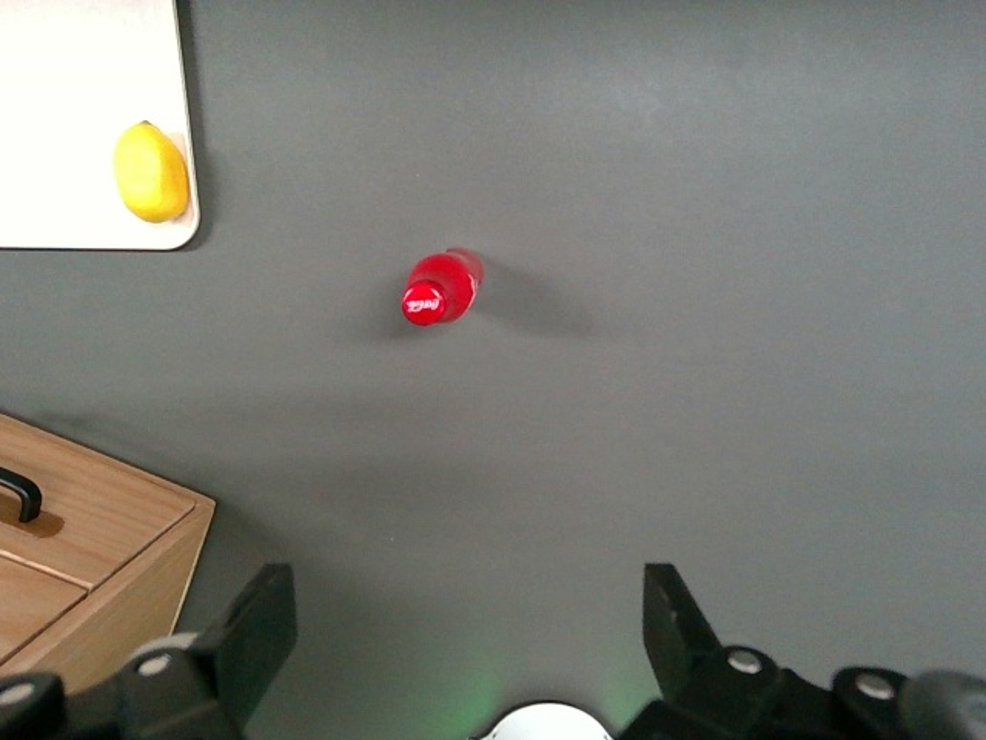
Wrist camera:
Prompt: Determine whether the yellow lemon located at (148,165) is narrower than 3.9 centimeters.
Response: No

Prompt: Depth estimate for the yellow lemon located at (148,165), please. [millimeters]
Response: 497

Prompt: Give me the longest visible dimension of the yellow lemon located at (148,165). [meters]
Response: 0.081

